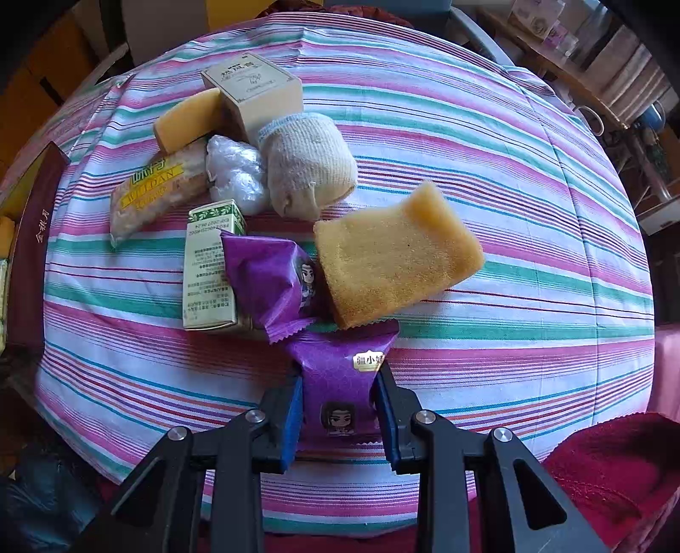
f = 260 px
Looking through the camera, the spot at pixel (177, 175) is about 5.8 inches away.
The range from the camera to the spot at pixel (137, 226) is 5.9 inches.
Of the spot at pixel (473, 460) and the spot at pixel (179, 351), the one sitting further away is the spot at pixel (179, 351).
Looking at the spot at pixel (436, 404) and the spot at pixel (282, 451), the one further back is the spot at pixel (436, 404).
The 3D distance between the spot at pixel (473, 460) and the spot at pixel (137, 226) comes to 9.4 inches.
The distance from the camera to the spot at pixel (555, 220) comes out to 7.1 inches.
